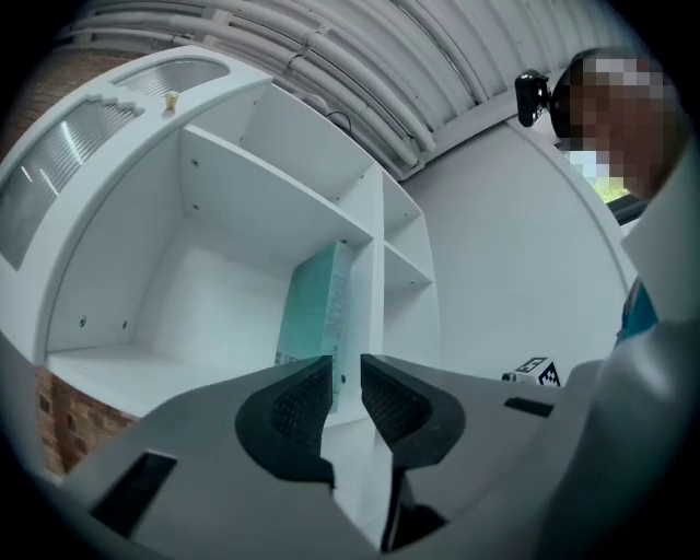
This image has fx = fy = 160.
> nearer the camera? point (x=327, y=263) or point (x=422, y=191)
Point (x=327, y=263)
> Report the depth value at point (x=292, y=155).
~44.7 centimetres
> Please tell me the depth of point (x=486, y=208) as seen from the camera.
~75.0 centimetres
> Which one is closer to the lens, point (x=450, y=168) or point (x=456, y=296), in this image?
Point (x=456, y=296)
